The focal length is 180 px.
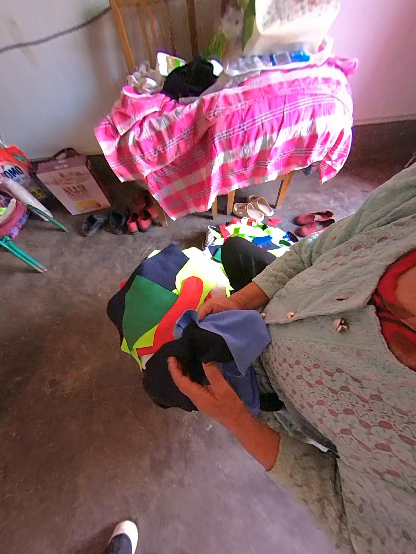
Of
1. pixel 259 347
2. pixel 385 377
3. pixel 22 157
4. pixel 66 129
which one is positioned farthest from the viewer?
pixel 66 129

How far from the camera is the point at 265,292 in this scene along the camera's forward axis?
38.8cm

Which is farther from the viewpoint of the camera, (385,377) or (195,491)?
(195,491)

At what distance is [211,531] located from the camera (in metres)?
0.586

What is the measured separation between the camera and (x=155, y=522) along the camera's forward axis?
0.591 meters

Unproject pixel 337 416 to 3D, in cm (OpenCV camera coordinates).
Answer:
(13.3, 14.4, 18.4)

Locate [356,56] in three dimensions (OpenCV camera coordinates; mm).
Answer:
(641, -953, 769)

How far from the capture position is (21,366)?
835 mm

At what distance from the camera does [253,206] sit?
1160 mm

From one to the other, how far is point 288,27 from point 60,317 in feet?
5.297

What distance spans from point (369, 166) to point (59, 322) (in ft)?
7.398

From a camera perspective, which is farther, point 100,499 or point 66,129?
point 66,129

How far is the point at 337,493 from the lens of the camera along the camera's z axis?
22.3 cm

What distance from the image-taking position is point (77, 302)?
3.206ft

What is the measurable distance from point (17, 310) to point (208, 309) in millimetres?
1211

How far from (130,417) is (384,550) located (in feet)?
2.629

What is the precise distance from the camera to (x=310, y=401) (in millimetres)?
213

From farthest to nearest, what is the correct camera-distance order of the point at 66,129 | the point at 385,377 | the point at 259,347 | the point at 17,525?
the point at 66,129 > the point at 17,525 > the point at 259,347 > the point at 385,377

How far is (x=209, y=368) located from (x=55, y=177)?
4.619 ft

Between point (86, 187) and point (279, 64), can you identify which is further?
point (86, 187)

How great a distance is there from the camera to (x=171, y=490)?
2.057 feet

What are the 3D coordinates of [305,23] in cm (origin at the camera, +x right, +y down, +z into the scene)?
(37.1, -96.4, 68.0)

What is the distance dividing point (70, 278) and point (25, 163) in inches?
31.42
